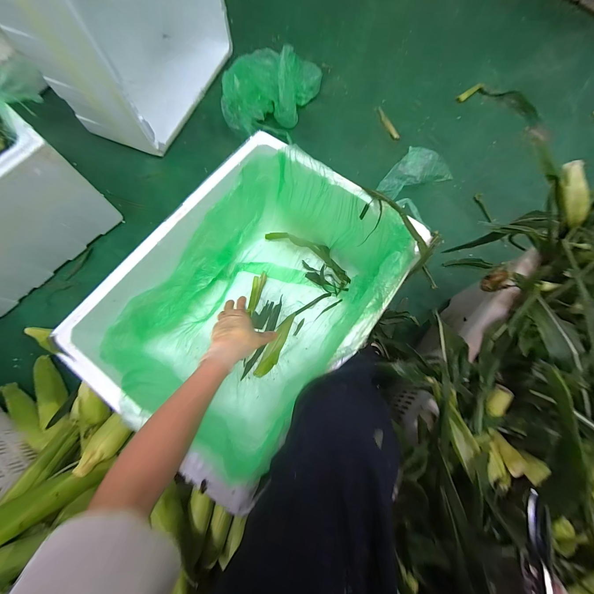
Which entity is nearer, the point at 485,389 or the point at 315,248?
the point at 485,389

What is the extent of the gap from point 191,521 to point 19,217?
0.802m

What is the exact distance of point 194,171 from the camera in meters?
0.925

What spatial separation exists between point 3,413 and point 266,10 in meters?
1.737

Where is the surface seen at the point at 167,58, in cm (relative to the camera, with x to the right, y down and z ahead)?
(-52.0, -95.8, 104.7)

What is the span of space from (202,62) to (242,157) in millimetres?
980

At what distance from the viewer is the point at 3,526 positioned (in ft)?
1.372

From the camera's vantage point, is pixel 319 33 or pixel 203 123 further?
pixel 319 33

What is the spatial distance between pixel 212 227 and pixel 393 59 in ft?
3.796

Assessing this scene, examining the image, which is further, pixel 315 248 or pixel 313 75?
pixel 313 75

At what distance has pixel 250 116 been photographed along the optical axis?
918mm

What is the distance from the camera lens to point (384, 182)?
0.910 m

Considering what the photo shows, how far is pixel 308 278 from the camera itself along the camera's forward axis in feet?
2.565

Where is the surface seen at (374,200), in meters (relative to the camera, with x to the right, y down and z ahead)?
(0.159, -0.198, 0.536)

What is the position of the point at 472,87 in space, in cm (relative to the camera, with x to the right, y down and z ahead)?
(69.6, -83.4, 103.5)

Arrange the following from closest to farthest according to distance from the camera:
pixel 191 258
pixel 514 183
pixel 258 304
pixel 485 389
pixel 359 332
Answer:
pixel 485 389 → pixel 359 332 → pixel 191 258 → pixel 258 304 → pixel 514 183

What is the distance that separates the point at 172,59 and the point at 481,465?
157.9 centimetres

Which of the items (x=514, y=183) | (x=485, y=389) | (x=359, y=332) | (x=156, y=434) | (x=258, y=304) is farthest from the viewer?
(x=514, y=183)

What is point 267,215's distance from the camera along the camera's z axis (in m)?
0.775

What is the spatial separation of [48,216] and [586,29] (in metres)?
2.312

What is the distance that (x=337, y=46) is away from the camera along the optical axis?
111.1 cm

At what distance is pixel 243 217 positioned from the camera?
27.58 inches

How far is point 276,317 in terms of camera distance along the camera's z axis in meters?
0.743
